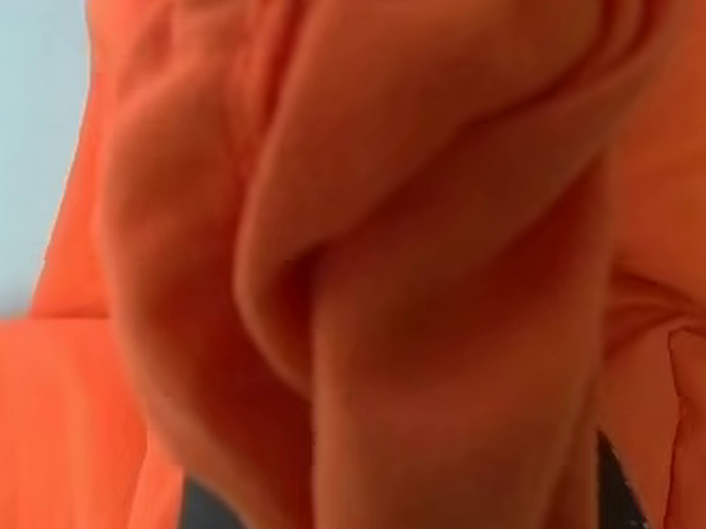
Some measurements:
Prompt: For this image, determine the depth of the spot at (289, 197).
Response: approx. 6.1 centimeters

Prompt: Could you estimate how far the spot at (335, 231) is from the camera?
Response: approx. 6.2 centimeters

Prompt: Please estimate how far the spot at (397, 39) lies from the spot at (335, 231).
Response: approx. 1.4 centimeters

